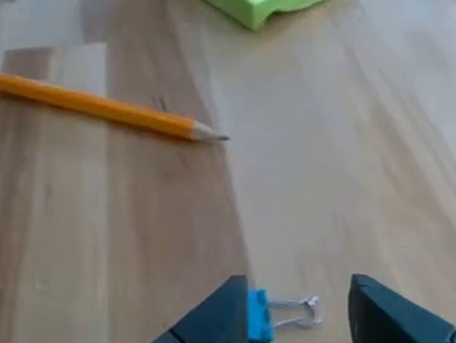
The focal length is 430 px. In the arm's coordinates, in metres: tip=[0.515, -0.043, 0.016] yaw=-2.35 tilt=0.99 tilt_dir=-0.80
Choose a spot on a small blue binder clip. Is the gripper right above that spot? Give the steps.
Small blue binder clip: pixel (259, 317)
Where the gripper would land: (298, 326)
Gap right in the image ~ -0.012 m
Gap up in the image ~ 0.001 m
Image right, in the arm's axes = (cos(yaw), sin(yaw)) = (cos(-2.35), sin(-2.35)) = (-0.703, -0.711)
Image up, in the arm's axes = (-sin(yaw), cos(yaw)) = (0.711, -0.703)
Move = gap right * image right + gap up * image up = -0.012 * (-0.703, -0.711) + 0.001 * (0.711, -0.703) = (0.009, 0.008) m
Goal = tip + move = (0.515, -0.043) + (0.009, 0.008) = (0.524, -0.035) m
Distance to move = sqrt(0.009**2 + 0.008**2) = 0.012 m
Lined up (within 0.02 m)? 0.012 < 0.02, so yes
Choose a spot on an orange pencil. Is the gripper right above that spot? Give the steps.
Orange pencil: pixel (35, 87)
Where the gripper would land: (298, 326)
Gap right in the image ~ -0.103 m
Gap up in the image ~ 0.094 m
Image right, in the arm's axes = (cos(yaw), sin(yaw)) = (cos(-2.35), sin(-2.35)) = (-0.703, -0.711)
Image up, in the arm's axes = (-sin(yaw), cos(yaw)) = (0.711, -0.703)
Move = gap right * image right + gap up * image up = -0.103 * (-0.703, -0.711) + 0.094 * (0.711, -0.703) = (0.139, 0.007) m
Goal = tip + move = (0.515, -0.043) + (0.139, 0.007) = (0.654, -0.036) m
Distance to move = sqrt(0.139**2 + 0.007**2) = 0.139 m
Lined up (within 0.02 m)? 0.139 >= 0.02, so no
